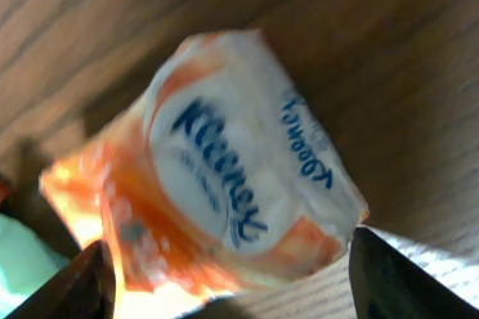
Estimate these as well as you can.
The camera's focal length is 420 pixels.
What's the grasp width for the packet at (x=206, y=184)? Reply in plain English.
The width of the packet at (x=206, y=184) is 4.5 centimetres.
